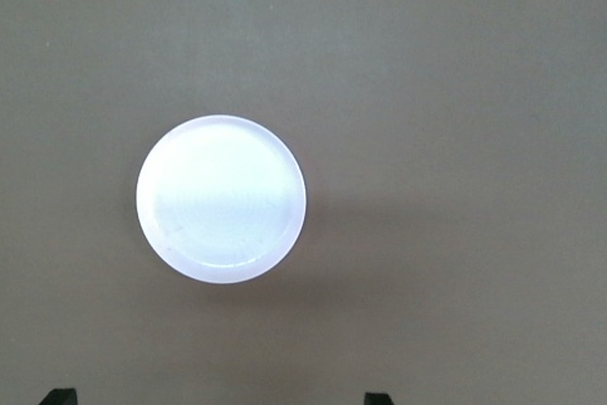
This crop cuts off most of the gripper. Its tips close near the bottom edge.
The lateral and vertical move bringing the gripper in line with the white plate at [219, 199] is 28 mm to the left and 46 mm up.
